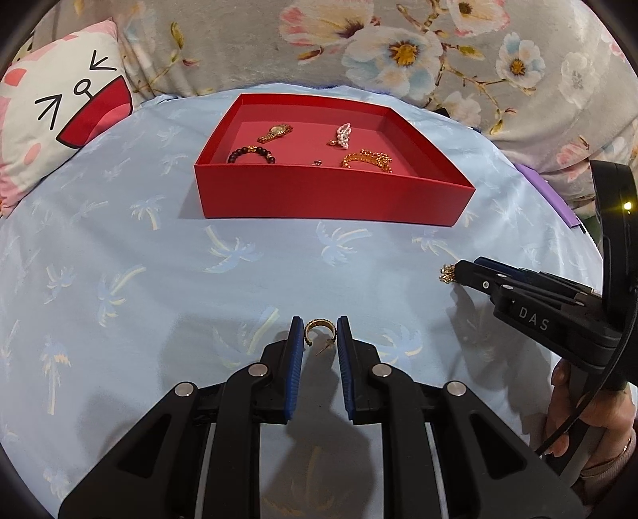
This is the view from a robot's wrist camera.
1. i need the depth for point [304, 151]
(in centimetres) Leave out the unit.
27.8
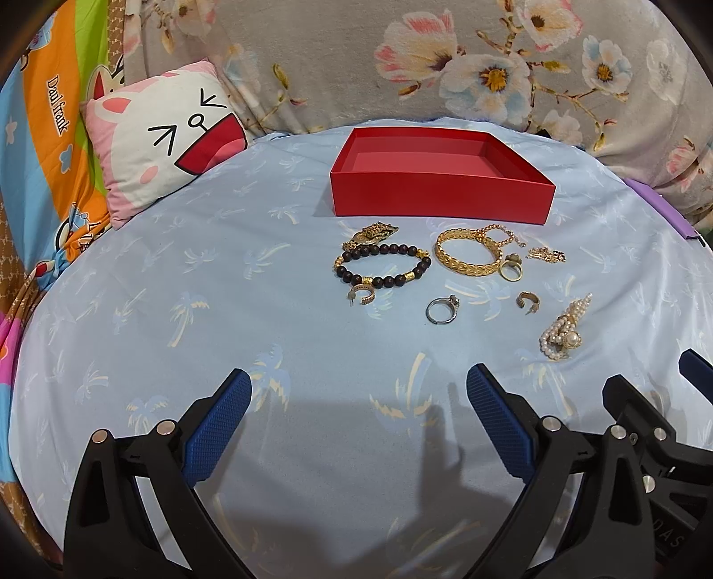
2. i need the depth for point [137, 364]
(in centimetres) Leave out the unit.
15.5
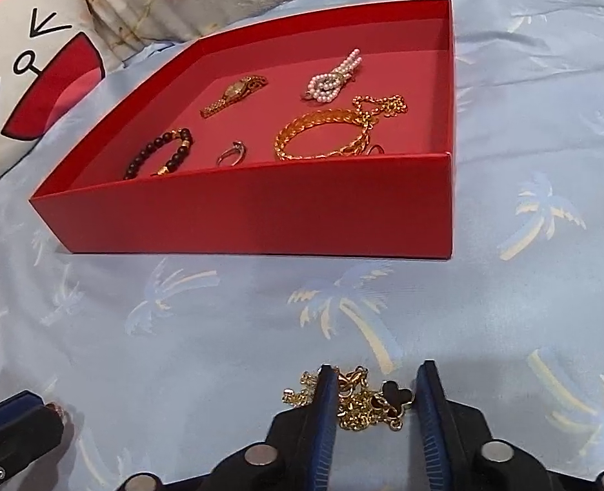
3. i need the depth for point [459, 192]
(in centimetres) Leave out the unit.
17.5
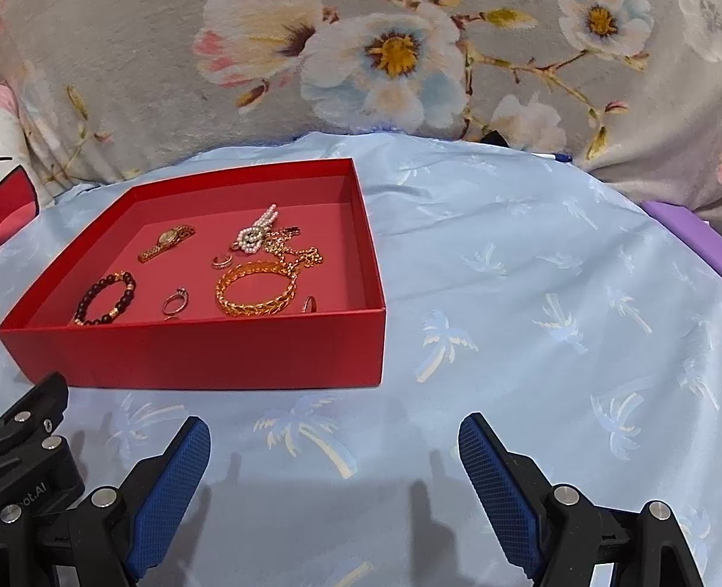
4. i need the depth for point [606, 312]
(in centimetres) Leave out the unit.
23.3
